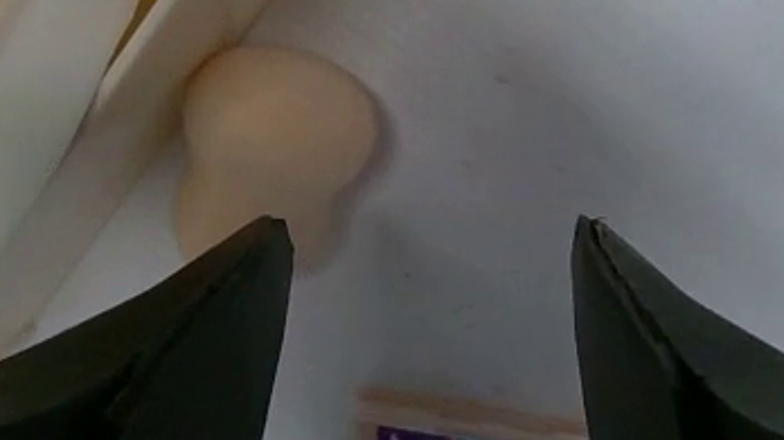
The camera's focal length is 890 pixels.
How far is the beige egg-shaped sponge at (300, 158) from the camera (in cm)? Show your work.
Actual size ~ 3.6 cm
Edges: (188, 149), (365, 164)
Apparent size = sqrt((365 - 188)**2 + (164 - 149)**2) = 178 px
Depth = focal length * actual size / apparent size = 890 * 3.6 / 178 = 18.0 cm
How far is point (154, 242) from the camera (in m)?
0.22
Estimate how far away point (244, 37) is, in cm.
19.9
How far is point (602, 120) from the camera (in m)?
0.20
